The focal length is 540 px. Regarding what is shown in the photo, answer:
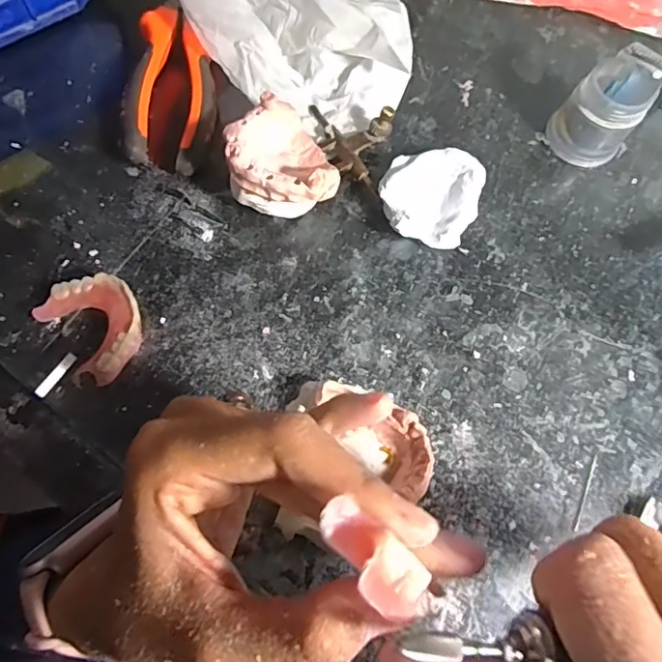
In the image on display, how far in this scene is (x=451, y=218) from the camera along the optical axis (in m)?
0.313

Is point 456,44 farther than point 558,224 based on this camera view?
Yes

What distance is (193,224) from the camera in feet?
1.040

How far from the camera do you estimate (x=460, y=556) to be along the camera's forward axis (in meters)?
0.142

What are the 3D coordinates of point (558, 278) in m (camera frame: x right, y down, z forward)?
(0.130, -0.031, 0.322)

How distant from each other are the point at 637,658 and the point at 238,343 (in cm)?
22.2

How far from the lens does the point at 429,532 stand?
0.439 feet

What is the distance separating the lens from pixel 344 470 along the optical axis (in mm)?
135

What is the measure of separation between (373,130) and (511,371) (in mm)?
162

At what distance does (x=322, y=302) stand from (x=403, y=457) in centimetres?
9.5

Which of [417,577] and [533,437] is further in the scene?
[533,437]

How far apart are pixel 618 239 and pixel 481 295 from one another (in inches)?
3.65

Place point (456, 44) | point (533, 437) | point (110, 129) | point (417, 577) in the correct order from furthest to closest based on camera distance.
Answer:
point (456, 44), point (110, 129), point (533, 437), point (417, 577)

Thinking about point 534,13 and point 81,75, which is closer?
point 81,75

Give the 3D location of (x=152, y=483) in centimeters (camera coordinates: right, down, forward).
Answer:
(-4.8, 4.0, 14.4)

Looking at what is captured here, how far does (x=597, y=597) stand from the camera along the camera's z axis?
4.86 inches

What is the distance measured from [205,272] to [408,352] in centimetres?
12.4

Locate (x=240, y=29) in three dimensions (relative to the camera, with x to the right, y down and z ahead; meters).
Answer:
(-0.055, -0.183, 0.313)

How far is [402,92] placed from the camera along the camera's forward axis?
351 mm

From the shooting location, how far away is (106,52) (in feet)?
1.156

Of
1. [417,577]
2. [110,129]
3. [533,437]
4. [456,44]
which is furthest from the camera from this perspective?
[456,44]

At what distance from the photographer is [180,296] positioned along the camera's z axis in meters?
0.305

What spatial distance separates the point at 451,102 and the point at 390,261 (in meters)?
0.123
